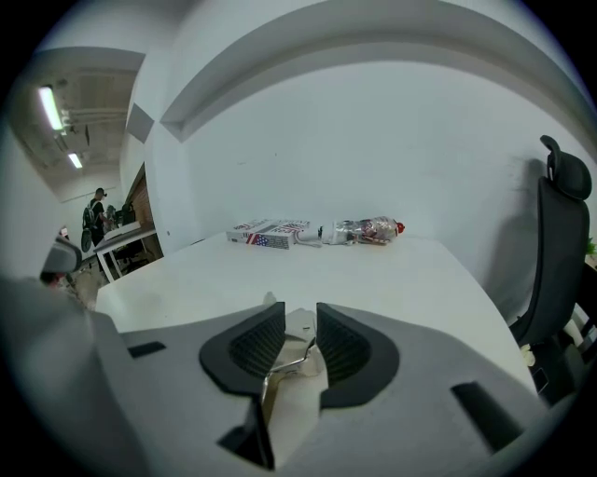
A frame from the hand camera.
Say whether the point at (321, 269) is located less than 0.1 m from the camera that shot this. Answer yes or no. no
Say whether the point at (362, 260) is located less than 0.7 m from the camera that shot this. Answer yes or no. yes
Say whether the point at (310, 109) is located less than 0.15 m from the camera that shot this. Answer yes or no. no
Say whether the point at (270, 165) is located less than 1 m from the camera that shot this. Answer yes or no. yes
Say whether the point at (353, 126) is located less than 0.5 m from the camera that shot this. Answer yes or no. yes
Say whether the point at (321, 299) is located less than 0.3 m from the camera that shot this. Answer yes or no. yes
